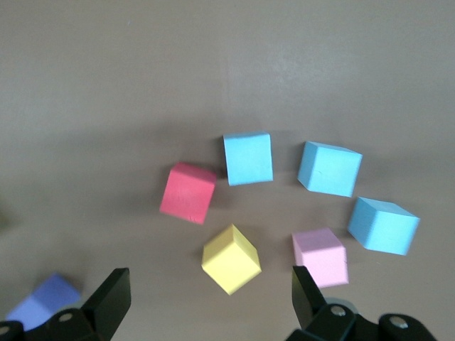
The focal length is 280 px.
<question>If the image were flipped only top to bottom, which side of the light blue block at (249, 149) would the pink block at (320, 251) be on, right or left?
Options: right | left</question>
<answer>right</answer>
<question>To stop the yellow block at (229, 257) from being pushed sideways into the pink block at (320, 251), which side of the yellow block at (229, 257) should a stopper go on, left or right, as the camera sees it?
Options: right | left</question>
<answer>right</answer>
